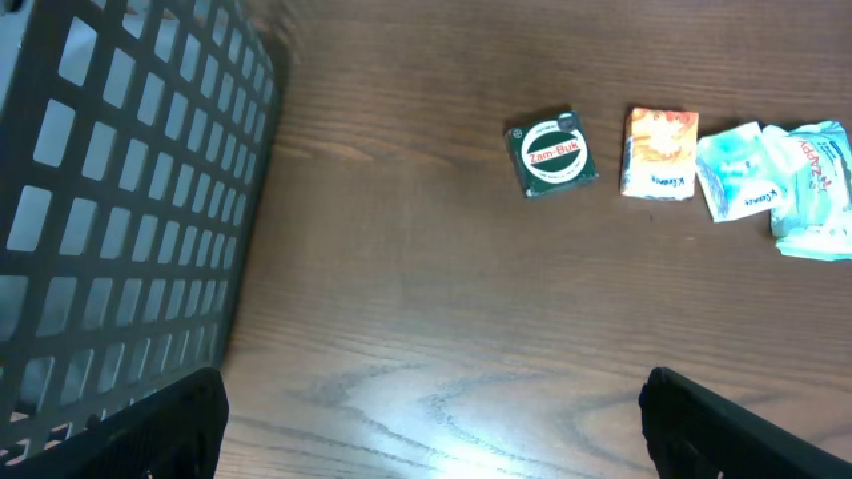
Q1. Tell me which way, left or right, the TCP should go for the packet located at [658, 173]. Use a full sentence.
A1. The side of the gripper that the packet located at [658, 173] is on is the right.

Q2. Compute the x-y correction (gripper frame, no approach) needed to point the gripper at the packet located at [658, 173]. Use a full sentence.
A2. To line the gripper up with the packet located at [658, 173] in its own frame, it should move 0.193m to the right and 0.036m down.

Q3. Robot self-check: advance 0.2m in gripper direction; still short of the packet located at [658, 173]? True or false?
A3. true

